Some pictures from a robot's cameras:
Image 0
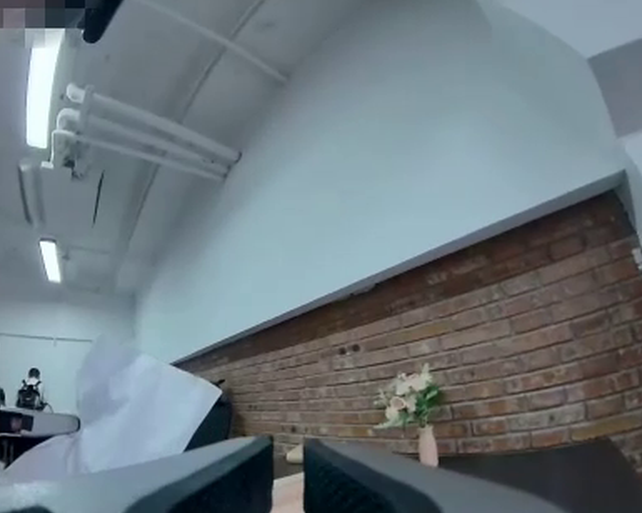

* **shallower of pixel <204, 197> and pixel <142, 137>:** pixel <142, 137>
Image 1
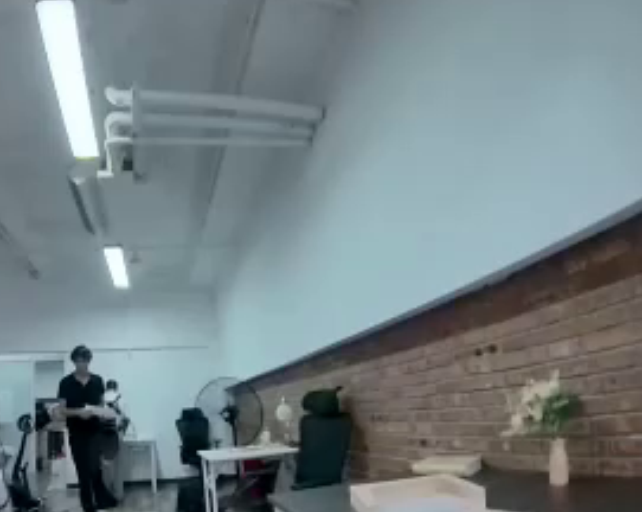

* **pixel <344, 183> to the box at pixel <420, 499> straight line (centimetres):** 164
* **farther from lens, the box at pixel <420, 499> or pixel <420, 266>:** pixel <420, 266>
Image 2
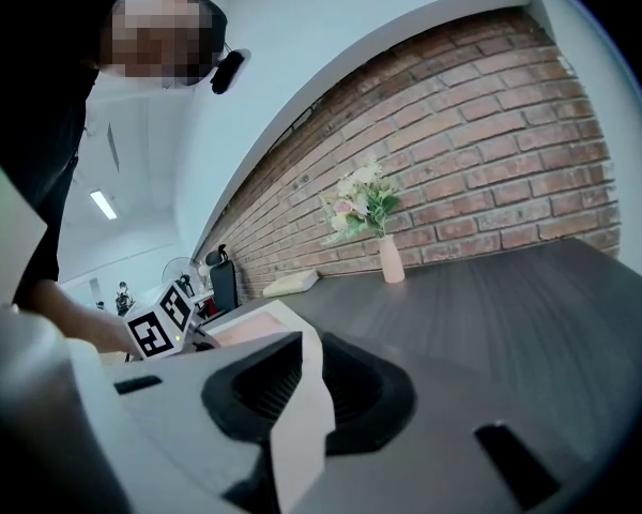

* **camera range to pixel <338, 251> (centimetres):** 67
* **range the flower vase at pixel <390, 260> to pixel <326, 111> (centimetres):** 60
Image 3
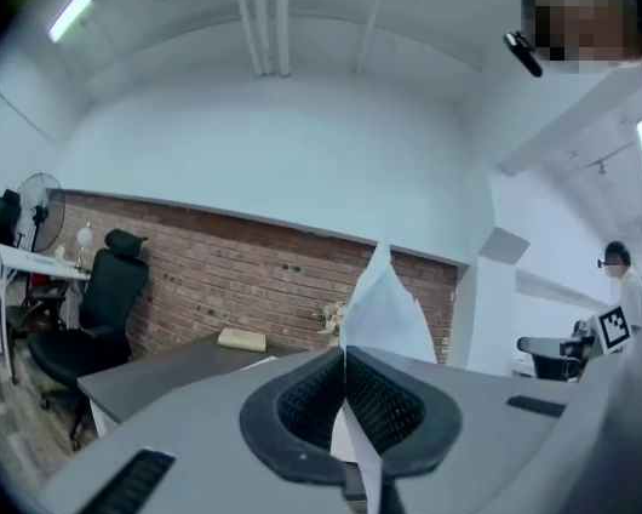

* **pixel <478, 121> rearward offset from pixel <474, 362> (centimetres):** 28
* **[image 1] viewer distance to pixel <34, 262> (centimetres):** 406
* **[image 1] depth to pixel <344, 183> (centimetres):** 214
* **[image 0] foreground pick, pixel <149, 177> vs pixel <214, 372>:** pixel <214, 372>
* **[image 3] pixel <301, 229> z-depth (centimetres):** 112
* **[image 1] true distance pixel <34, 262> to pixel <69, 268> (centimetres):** 55
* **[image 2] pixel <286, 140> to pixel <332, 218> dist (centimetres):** 57
